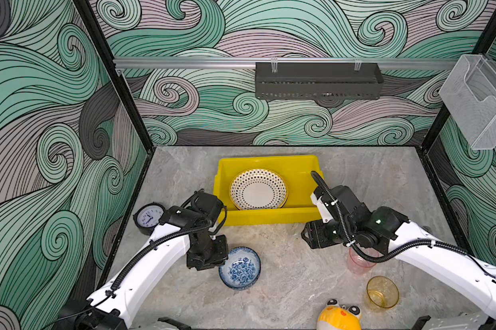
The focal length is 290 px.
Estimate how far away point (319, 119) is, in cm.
118.1
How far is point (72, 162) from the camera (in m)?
0.814
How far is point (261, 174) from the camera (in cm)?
108.2
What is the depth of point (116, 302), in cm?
42.1
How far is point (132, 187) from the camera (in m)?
1.147
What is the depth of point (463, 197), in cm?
104.4
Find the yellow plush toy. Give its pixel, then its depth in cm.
(339, 326), 72.2 cm
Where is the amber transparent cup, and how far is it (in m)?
(382, 293), 0.838 m
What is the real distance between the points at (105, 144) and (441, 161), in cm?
125.2
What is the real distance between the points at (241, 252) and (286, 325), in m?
0.230
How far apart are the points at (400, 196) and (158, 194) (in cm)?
89.9
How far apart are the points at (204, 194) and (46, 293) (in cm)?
47.5
